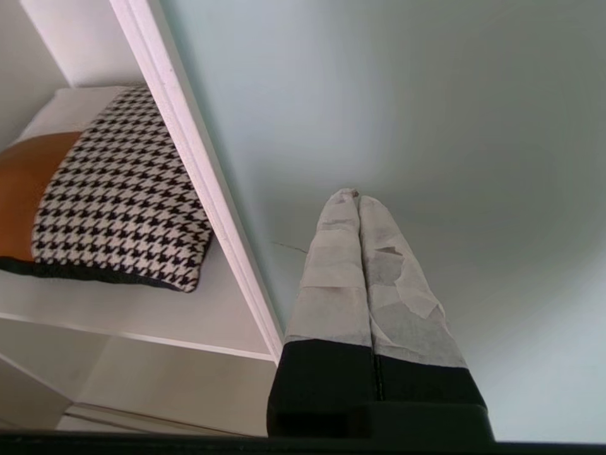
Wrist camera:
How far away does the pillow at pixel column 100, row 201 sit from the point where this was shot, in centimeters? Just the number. 52.4
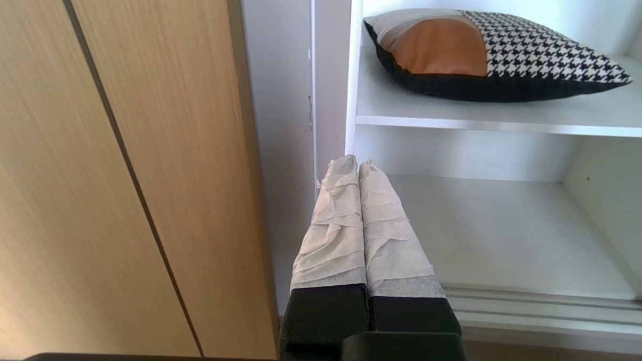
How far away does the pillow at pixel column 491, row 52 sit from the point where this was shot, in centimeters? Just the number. 63.6
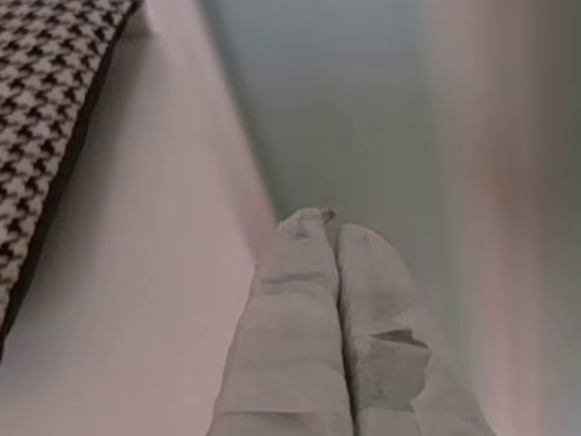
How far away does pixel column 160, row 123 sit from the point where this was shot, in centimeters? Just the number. 72.8
